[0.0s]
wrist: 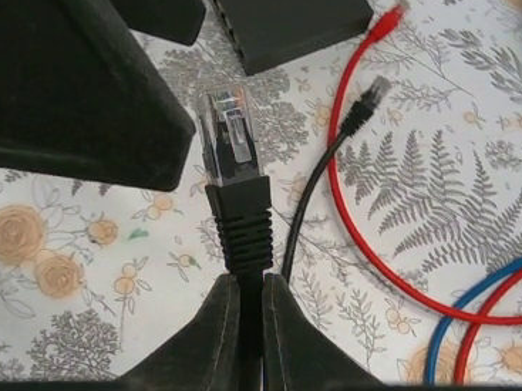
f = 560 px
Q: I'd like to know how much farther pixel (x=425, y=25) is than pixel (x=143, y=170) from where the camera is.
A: 34.8 cm
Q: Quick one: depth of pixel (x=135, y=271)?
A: 36.0 cm
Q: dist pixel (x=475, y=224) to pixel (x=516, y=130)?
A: 8.4 cm
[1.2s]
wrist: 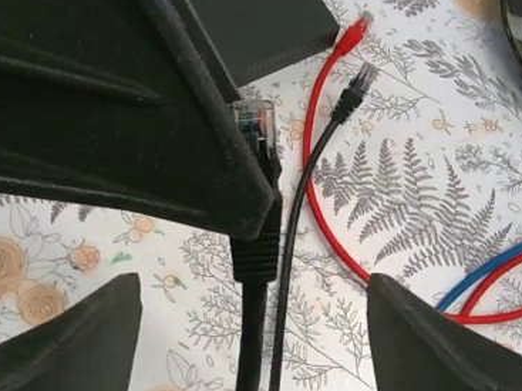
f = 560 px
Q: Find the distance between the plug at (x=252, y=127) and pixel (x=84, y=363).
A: 5.9 cm
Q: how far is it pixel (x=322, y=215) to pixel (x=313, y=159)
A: 4.1 cm
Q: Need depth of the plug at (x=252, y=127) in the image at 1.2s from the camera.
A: 12.3 cm
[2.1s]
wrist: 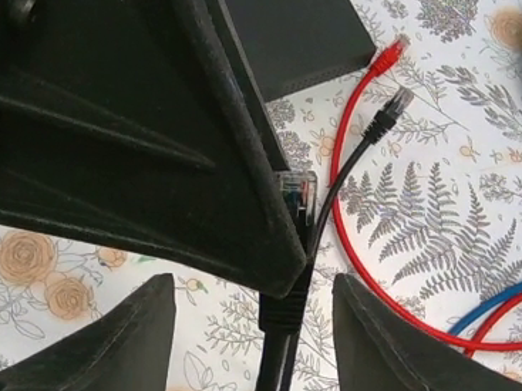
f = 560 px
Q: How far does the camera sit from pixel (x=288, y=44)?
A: 41.5 cm
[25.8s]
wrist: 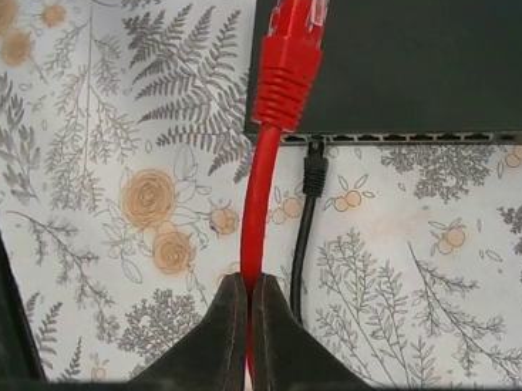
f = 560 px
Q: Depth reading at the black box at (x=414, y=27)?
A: 31.4 cm
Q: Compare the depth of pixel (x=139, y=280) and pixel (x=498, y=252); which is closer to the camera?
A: pixel (x=498, y=252)
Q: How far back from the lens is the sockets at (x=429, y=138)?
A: 31.2 cm
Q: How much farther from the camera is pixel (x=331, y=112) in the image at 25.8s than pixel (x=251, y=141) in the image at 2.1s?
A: 20.3 cm
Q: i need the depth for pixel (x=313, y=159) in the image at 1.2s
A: 39.5 cm
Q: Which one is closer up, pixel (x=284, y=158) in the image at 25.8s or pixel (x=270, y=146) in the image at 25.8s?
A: pixel (x=270, y=146) in the image at 25.8s
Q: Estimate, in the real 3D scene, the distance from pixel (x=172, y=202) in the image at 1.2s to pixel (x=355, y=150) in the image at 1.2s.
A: 30.9 cm
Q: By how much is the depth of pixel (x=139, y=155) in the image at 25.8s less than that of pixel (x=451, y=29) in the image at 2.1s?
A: 9.1 cm
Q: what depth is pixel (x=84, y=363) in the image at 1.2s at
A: 10.1 cm
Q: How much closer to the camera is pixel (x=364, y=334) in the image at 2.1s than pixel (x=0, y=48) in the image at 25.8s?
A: 33.6 cm
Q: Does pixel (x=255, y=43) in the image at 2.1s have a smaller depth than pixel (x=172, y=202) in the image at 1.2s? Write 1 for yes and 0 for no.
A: 0
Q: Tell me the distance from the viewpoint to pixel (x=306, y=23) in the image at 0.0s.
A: 39.8 cm
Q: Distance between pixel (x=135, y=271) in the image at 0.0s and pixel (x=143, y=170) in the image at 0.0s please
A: 28.4 cm
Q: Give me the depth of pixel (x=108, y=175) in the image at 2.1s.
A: 11.7 cm
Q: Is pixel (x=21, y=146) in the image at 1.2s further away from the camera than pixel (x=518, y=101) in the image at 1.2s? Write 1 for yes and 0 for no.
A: 0
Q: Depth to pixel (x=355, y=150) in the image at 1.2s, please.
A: 41.1 cm
